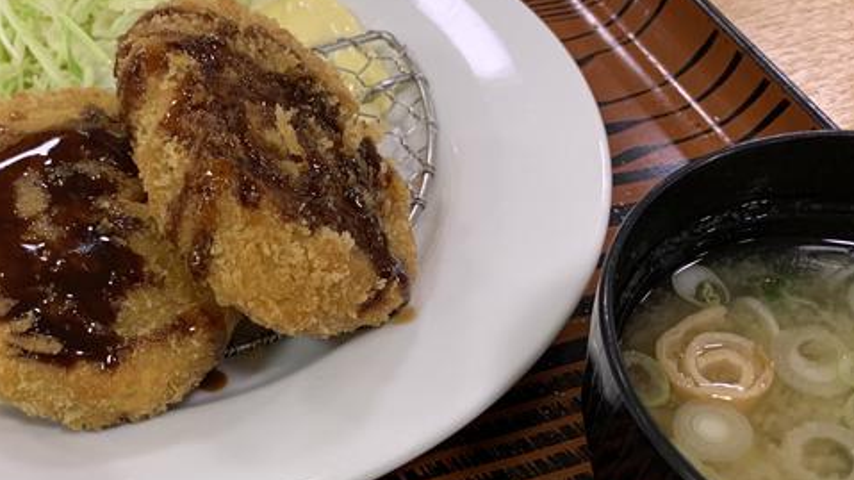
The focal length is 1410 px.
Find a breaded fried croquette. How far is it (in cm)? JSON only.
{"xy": [264, 168], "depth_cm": 28.5}
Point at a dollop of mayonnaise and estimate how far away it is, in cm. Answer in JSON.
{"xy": [325, 29], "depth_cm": 36.9}
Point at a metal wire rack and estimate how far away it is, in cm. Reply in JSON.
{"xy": [359, 68], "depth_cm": 36.3}
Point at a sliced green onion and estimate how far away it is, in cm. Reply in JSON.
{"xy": [828, 457], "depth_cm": 24.4}
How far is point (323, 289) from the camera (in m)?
0.284
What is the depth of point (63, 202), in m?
0.300
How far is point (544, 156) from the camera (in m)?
0.323
